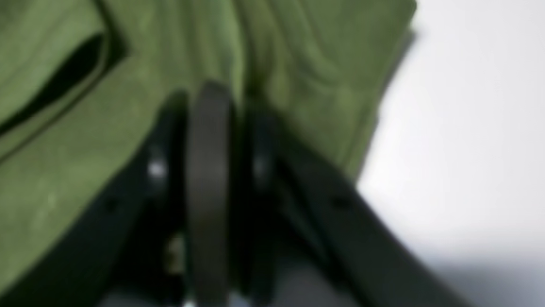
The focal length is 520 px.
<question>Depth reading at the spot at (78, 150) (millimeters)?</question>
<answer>142</answer>
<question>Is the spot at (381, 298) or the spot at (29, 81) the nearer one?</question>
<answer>spot at (381, 298)</answer>
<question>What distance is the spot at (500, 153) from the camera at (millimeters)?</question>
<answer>152</answer>
